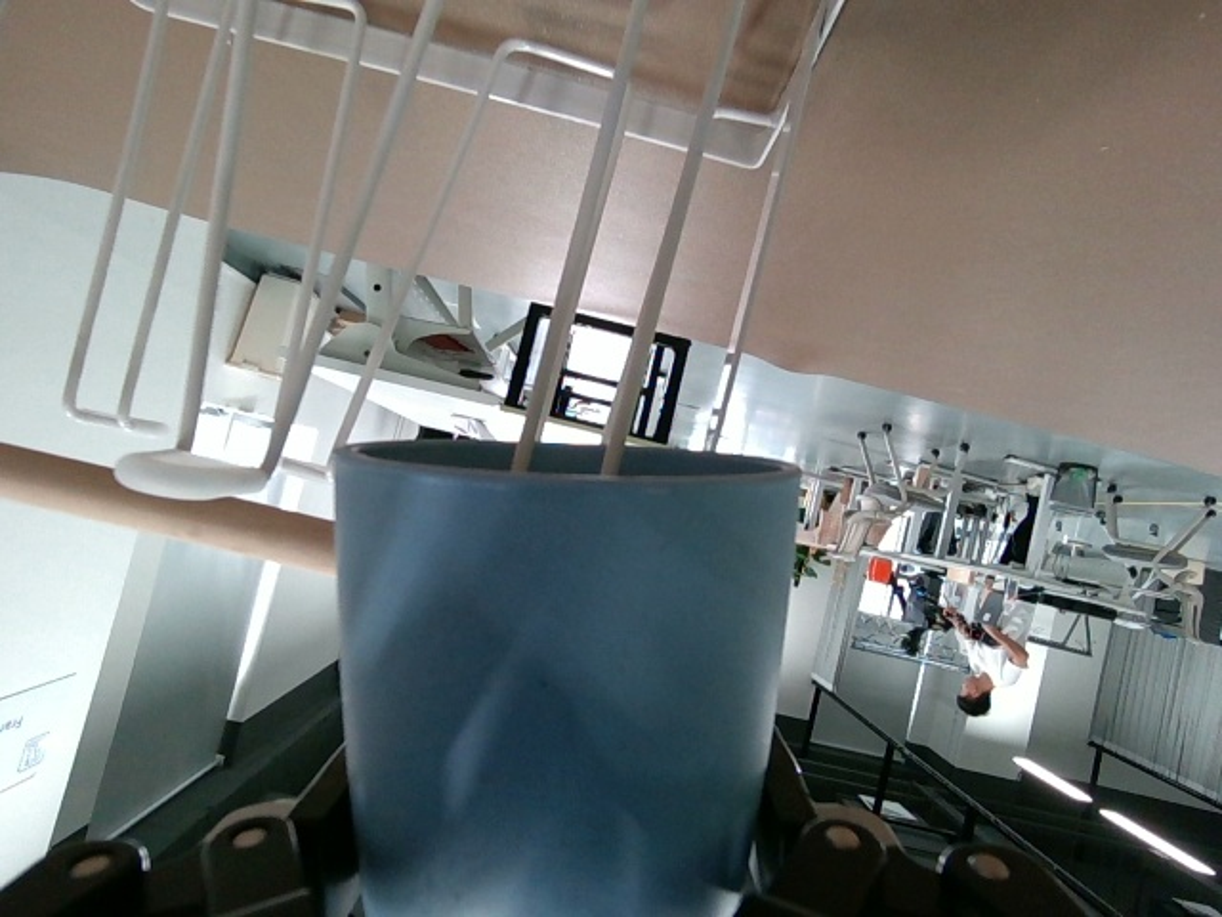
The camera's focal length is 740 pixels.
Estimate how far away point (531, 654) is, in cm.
9.4
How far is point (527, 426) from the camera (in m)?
0.129
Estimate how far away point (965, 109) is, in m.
0.216
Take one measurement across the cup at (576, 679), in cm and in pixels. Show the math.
Real span ≈ 6.5 cm
Edges: (342, 679), (776, 679)
Span in pixels = 776 − 342 = 434 px
